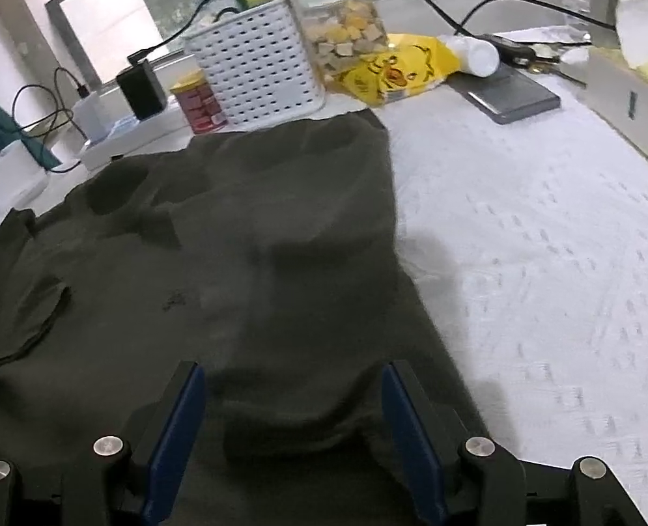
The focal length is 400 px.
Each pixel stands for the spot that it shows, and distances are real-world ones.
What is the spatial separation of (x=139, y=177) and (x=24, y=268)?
0.510 ft

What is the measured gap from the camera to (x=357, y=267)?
0.19 m

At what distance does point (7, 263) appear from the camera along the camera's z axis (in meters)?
0.31

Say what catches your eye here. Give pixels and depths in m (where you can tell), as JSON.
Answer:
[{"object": "cables", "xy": [434, 1]}, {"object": "red can", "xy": [200, 101], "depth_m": 0.368}, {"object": "white tablecloth", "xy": [591, 293], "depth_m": 0.157}, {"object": "dark shirt", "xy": [232, 261], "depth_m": 0.228}, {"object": "white basket", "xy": [256, 69], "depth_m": 0.319}]

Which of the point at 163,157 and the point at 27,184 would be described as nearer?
the point at 163,157

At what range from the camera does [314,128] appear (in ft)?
0.97

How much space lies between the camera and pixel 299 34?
30.6cm

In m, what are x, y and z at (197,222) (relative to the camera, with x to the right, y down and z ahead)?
(-0.081, -0.026, 0.250)

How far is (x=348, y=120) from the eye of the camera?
0.27 m

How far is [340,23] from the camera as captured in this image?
0.969 feet

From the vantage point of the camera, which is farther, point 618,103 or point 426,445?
point 618,103

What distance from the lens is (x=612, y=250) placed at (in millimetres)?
167

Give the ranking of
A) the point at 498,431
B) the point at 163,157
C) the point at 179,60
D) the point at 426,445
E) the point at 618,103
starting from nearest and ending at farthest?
the point at 426,445 → the point at 498,431 → the point at 618,103 → the point at 163,157 → the point at 179,60

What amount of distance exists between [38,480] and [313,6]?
0.35 metres

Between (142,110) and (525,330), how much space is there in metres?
0.45

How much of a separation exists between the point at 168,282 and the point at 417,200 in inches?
6.44

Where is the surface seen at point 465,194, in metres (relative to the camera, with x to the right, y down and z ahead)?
(0.083, -0.040, 0.223)

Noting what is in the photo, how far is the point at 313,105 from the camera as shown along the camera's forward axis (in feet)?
1.14
